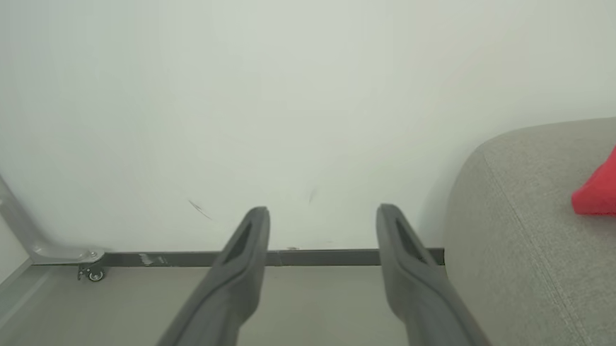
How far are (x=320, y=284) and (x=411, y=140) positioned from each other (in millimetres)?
349

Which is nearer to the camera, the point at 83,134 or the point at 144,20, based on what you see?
the point at 144,20

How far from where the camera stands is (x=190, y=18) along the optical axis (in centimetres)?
54.3

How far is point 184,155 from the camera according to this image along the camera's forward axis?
2.225 feet

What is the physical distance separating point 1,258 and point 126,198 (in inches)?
13.35

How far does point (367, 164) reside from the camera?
617 millimetres

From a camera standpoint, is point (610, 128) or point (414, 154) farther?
point (414, 154)

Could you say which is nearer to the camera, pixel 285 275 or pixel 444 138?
pixel 444 138

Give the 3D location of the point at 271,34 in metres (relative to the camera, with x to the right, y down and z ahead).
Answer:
(-0.055, -0.204, 0.534)

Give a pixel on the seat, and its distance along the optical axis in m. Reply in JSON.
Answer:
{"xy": [593, 290], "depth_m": 0.244}

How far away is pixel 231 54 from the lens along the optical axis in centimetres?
56.1

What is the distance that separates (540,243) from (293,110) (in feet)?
1.321

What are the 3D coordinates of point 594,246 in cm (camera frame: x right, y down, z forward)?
(22.4, 5.7, 26.9)

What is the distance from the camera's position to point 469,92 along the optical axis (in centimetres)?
52.5

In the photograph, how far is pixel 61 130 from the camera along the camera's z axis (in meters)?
0.698

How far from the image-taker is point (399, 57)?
1.700 ft

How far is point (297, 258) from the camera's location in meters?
0.763

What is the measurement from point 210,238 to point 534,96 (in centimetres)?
66.1
